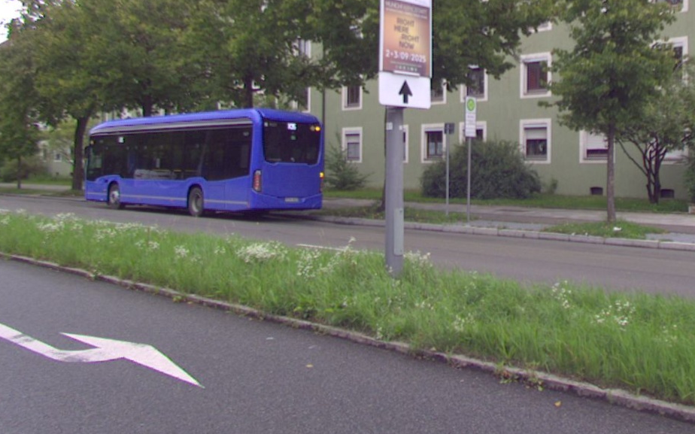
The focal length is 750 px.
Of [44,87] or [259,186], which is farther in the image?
[44,87]

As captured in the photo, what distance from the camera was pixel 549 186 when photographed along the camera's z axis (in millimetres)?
32100

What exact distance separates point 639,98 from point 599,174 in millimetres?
13599

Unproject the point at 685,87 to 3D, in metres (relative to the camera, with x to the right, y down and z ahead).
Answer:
(10.84, -3.99, 22.61)

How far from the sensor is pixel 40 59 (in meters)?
35.4

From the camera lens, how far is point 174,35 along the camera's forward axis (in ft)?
91.7

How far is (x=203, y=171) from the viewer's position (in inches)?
982

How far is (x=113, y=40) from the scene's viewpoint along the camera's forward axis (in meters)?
32.0

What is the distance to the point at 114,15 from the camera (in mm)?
31752

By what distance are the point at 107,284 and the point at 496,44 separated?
14035 millimetres

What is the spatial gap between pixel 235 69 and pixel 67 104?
14837 mm

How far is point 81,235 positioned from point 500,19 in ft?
45.4

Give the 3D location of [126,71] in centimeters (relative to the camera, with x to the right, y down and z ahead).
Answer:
(-887, -581, 3206)

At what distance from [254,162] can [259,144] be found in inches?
22.0

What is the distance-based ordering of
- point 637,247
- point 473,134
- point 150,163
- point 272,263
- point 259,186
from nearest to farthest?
point 272,263 → point 637,247 → point 473,134 → point 259,186 → point 150,163

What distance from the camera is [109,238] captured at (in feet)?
35.4

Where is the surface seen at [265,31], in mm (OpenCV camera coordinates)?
(-2515, -5705, 23972)

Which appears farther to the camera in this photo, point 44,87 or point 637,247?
point 44,87

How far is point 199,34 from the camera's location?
27624mm

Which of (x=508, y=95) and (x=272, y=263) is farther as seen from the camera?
(x=508, y=95)

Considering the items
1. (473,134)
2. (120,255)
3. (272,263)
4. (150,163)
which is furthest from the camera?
(150,163)

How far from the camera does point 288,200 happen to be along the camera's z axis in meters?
22.9

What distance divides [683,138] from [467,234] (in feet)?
26.2
